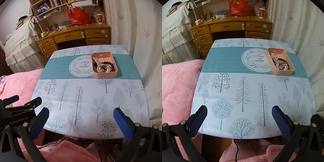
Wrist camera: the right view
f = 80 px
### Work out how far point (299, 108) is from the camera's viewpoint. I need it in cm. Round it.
28

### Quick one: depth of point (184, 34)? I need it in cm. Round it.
78

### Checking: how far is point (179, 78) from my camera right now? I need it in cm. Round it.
52

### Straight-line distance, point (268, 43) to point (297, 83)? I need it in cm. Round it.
37

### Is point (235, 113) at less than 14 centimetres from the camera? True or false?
False

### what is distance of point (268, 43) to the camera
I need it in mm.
532

